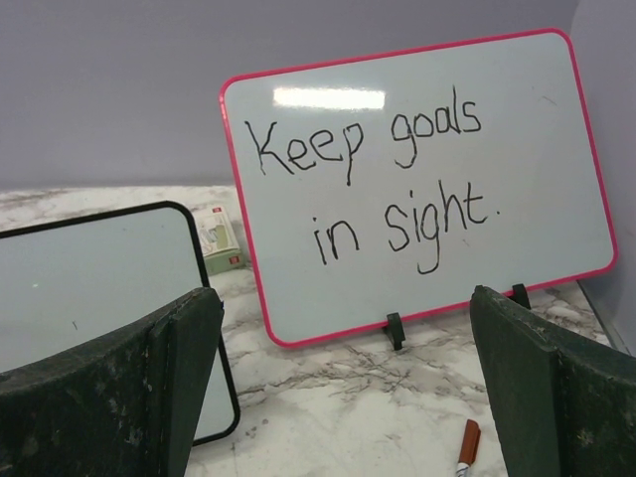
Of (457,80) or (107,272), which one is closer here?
(107,272)

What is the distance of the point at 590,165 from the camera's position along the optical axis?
0.478 m

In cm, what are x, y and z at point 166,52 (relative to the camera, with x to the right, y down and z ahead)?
(-21.9, -27.1, 64.9)

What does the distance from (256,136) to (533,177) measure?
1.038 ft

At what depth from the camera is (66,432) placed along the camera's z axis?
7.4 cm

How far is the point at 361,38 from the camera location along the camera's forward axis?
0.613 metres

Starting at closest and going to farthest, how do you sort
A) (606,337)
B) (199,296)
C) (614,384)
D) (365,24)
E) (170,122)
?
(614,384) → (199,296) → (606,337) → (365,24) → (170,122)

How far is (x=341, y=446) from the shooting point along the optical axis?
393 millimetres

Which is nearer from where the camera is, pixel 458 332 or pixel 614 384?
pixel 614 384

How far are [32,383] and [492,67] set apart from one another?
0.528m

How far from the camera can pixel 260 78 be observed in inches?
18.74

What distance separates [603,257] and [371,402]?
0.320m

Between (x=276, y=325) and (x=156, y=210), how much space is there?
0.176 meters

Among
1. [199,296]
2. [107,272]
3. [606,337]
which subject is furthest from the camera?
[606,337]

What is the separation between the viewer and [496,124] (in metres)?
0.479

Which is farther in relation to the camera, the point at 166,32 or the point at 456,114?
the point at 166,32

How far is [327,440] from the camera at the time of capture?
0.399 metres

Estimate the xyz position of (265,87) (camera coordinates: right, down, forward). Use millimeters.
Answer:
(-55, -163, 475)

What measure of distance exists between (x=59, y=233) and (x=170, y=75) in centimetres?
39.6

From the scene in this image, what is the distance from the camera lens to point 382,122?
477 mm

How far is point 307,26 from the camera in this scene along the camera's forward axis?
60.9 centimetres

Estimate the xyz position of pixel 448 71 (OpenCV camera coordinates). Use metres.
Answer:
(0.150, -0.191, 0.480)

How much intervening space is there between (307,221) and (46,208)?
525 mm
